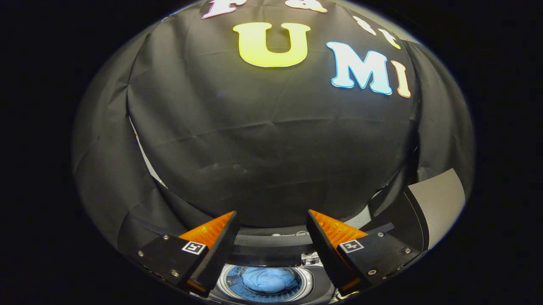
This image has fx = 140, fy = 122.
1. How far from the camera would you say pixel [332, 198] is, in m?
Looks like 0.843 m.
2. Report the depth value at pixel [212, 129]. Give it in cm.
Its depth is about 51.7 cm.
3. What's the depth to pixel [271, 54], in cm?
Estimated at 40.2 cm.
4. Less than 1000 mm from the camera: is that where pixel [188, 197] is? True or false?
true
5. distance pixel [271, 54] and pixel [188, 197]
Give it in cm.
That's roughly 85.8 cm.
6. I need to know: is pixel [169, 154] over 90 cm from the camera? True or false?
false
